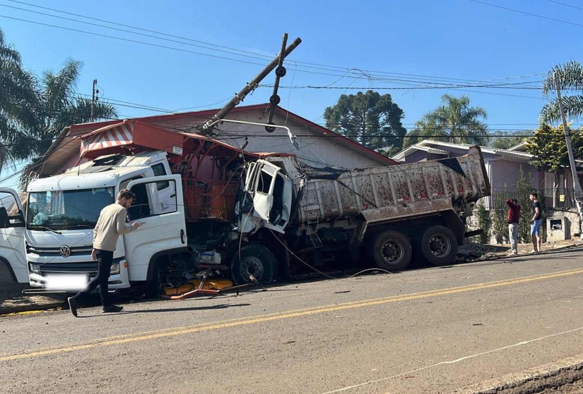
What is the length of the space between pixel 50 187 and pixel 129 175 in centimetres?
133

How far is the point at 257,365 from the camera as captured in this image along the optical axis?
458 cm

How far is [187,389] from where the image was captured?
4.01m

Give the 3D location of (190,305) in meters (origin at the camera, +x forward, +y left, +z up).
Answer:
(7.86, 1.55, -1.67)

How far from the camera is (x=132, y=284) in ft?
28.6

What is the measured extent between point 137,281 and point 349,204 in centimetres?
504

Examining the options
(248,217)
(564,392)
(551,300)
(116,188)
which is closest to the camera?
(564,392)

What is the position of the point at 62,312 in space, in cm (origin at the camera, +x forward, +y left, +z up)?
(803, 361, -182)

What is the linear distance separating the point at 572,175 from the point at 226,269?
18436 millimetres

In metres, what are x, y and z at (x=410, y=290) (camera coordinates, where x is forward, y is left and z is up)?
(8.22, -1.92, -1.51)

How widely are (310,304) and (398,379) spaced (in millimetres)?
3174

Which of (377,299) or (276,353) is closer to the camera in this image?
(276,353)

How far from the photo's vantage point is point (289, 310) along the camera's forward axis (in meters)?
6.89

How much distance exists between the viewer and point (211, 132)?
1642cm

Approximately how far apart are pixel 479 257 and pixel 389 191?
3.90 meters

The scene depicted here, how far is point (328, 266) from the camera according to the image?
1301 centimetres

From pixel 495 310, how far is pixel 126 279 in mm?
5675

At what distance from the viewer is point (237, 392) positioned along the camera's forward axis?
3.95 m

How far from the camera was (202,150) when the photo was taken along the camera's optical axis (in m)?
11.5

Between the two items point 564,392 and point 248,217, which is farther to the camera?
point 248,217

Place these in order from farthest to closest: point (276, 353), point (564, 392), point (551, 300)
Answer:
point (551, 300), point (276, 353), point (564, 392)

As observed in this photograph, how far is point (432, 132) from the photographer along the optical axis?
115 ft

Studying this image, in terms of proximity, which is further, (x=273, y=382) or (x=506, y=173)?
(x=506, y=173)
